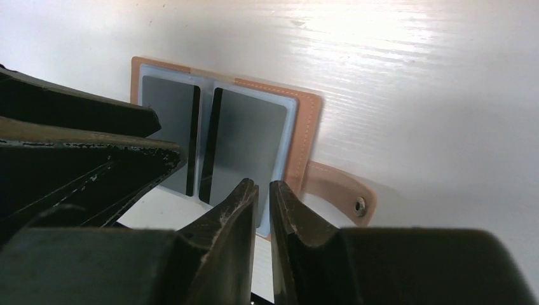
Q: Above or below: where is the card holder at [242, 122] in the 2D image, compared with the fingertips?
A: Above.
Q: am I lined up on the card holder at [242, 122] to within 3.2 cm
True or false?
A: True.
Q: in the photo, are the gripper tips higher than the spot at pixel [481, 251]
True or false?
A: True.
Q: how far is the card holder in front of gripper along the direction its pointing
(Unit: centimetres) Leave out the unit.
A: 5.8
